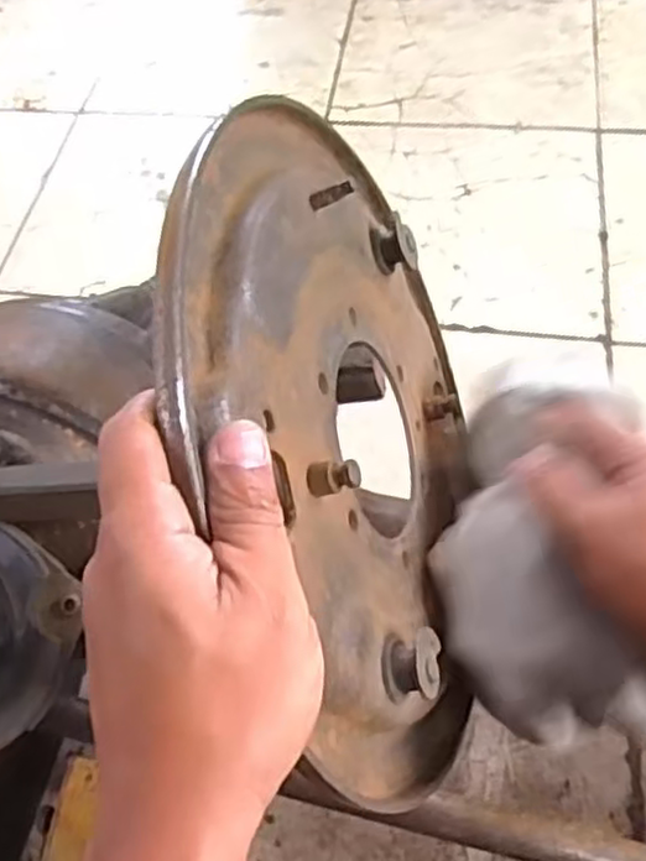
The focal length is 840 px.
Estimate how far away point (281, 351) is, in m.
0.346
